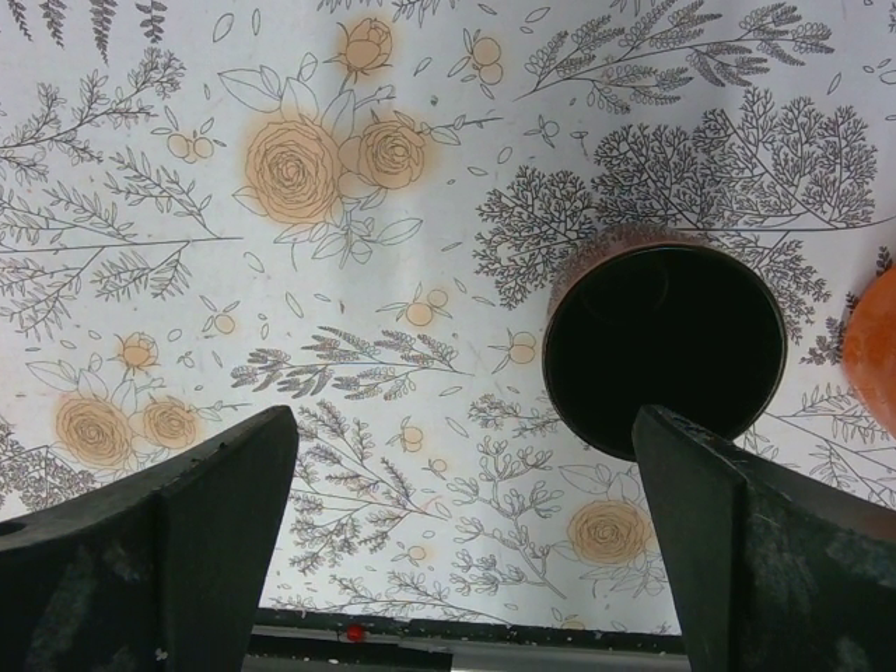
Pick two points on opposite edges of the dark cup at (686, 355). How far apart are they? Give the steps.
Real size ≈ 6.8 cm
Opposite edges: (547, 321), (780, 379)
Size in the image = √((780 − 547)² + (379 − 321)²) = 240 px
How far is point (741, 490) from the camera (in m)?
0.09
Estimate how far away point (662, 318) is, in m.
0.24
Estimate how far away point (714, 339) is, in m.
0.20
